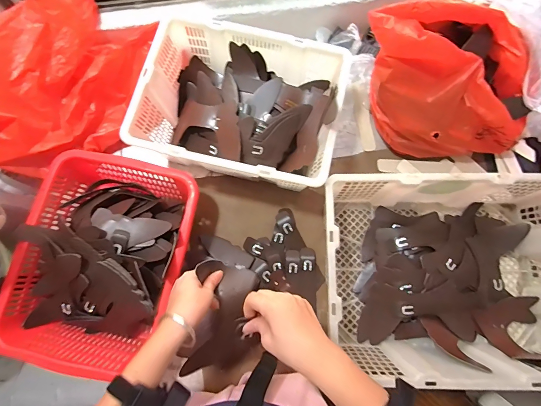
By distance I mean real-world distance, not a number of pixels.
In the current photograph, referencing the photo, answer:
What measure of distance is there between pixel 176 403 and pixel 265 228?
0.373 metres

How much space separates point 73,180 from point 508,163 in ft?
3.180

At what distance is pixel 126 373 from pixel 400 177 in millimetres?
522

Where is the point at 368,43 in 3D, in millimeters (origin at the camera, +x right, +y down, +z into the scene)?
(244, -397, 756)

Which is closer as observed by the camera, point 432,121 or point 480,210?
point 432,121

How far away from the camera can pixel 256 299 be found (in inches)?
16.26

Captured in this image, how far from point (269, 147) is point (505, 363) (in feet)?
1.887

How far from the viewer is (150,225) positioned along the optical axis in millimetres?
603

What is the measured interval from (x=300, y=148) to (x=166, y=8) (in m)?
0.436

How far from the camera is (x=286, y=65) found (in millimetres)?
682

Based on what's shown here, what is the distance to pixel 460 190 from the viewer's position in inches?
24.82

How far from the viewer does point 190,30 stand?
62.8 centimetres

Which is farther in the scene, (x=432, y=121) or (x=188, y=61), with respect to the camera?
(x=188, y=61)

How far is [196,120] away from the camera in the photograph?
0.688 meters

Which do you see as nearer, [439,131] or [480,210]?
[439,131]

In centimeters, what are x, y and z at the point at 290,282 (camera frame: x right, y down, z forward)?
(4.4, 16.9, 67.5)

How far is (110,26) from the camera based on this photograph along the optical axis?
2.204 feet

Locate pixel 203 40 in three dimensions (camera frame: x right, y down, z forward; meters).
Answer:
(-0.143, -0.348, 0.645)

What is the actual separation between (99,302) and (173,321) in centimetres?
25.4

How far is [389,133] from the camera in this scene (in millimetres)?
692

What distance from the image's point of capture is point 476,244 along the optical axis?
683mm
